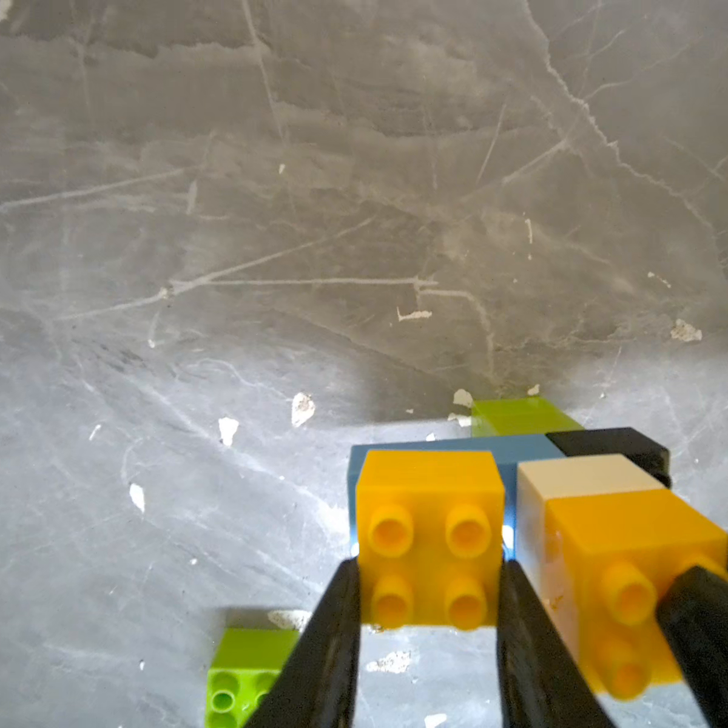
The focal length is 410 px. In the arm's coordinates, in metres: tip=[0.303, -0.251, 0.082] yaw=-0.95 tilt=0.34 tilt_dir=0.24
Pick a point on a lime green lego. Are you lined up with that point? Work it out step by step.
Lime green lego: at (254, 650)
Spot straight below the gripper: (421, 583)
Offset right in the picture ≈ -0.060 m
Offset up in the picture ≈ -0.073 m
Picture right, in the arm's axes = (cos(yaw), sin(yaw)) = (cos(-0.95), sin(-0.95)) = (0.582, -0.813)
Picture up, in the arm's axes = (-sin(yaw), cos(yaw)) = (0.813, 0.582)
Move = offset right * picture right + offset up * picture up = -0.060 * (0.582, -0.813) + (-0.073) * (0.813, 0.582) = (-0.094, 0.006) m
New position = tip + move = (0.303, -0.251) + (-0.094, 0.006) = (0.209, -0.245) m
Distance to move = sqrt((-0.094)^2 + 0.006^2) = 0.094 m
Lined up (within 0.02 m)? 0.094 >= 0.02, so no
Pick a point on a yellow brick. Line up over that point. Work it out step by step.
Yellow brick: at (428, 496)
Spot straight below the gripper: (421, 583)
Offset right in the picture ≈ 0.000 m
Offset up in the picture ≈ 0.024 m
Picture right, in the arm's axes = (cos(yaw), sin(yaw)) = (cos(-0.95), sin(-0.95)) = (0.582, -0.813)
Picture up, in the arm's axes = (-sin(yaw), cos(yaw)) = (0.813, 0.582)
Move = offset right * picture right + offset up * picture up = 0.000 * (0.582, -0.813) + 0.024 * (0.813, 0.582) = (0.020, 0.014) m
New position = tip + move = (0.303, -0.251) + (0.020, 0.014) = (0.323, -0.237) m
Distance to move = sqrt(0.020^2 + 0.014^2) = 0.024 m
Lined up already (within 0.02 m)? 0.024 >= 0.02, so no
